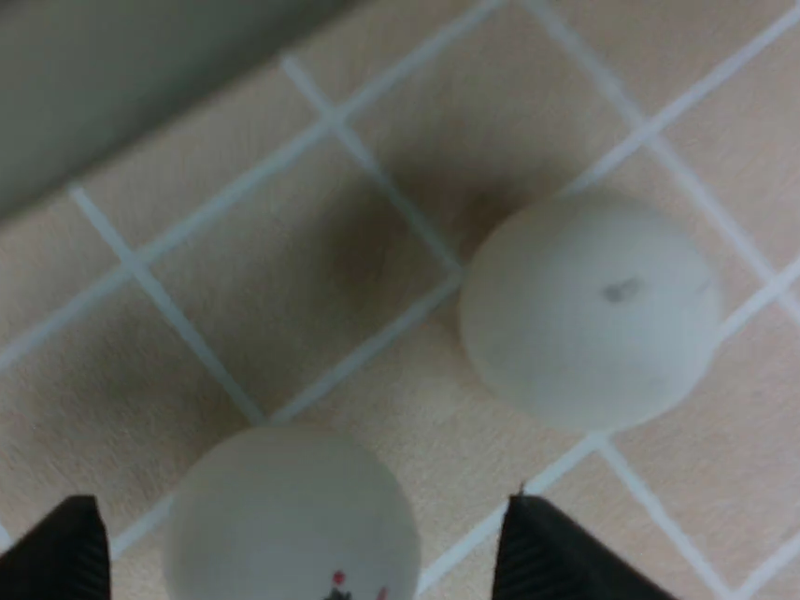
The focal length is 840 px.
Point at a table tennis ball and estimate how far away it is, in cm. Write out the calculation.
Pixel: (293, 540)
Edges: (164, 550), (419, 550)
Apparent size = 419 - 164 = 255 px
True size: about 3.8 cm
Depth = focal length * true size / apparent size = 840 * 3.8 / 255 = 12.5 cm
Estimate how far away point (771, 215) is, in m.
0.171
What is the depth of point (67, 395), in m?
0.155
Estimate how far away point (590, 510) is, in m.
0.160
